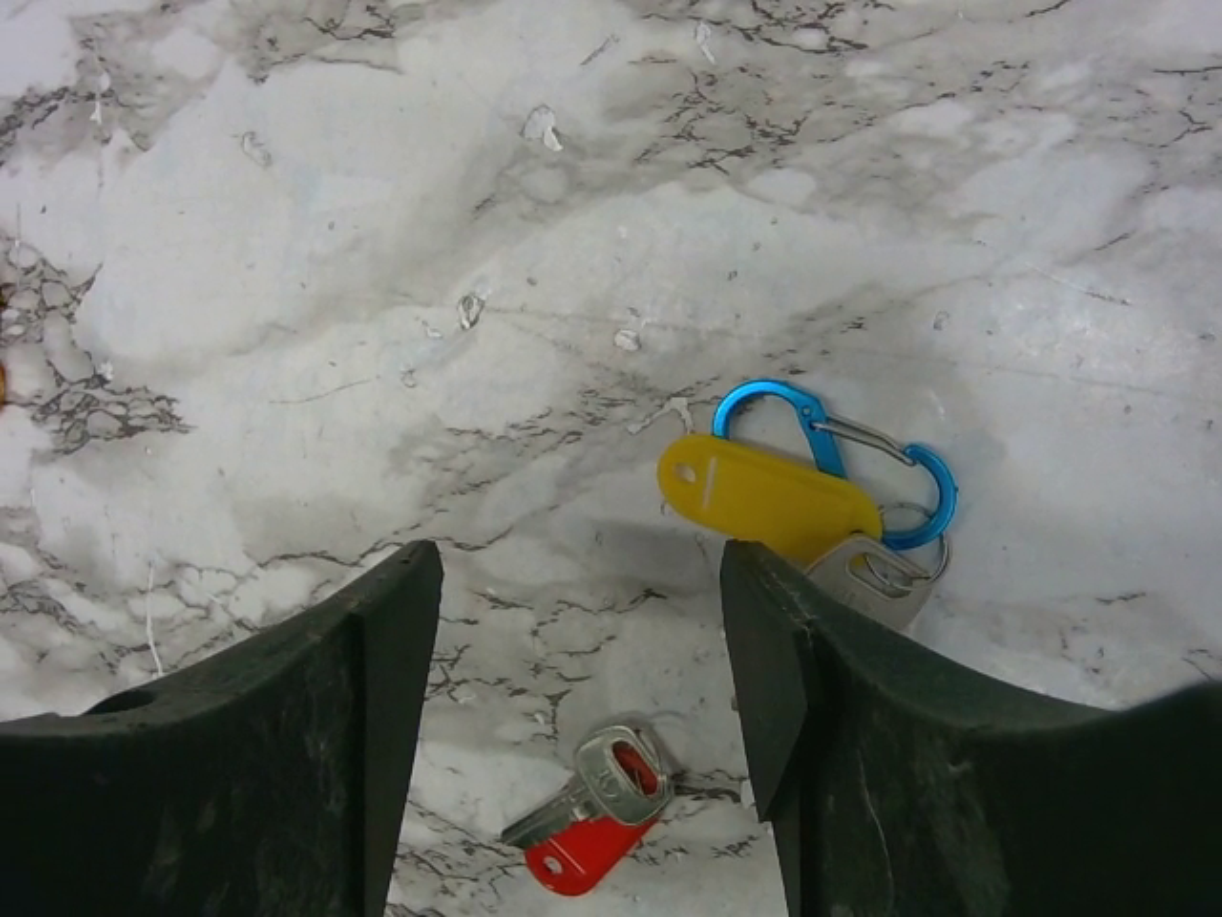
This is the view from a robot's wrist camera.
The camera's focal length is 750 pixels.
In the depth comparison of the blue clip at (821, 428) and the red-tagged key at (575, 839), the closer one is the blue clip.
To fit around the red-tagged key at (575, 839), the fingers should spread 2 cm.
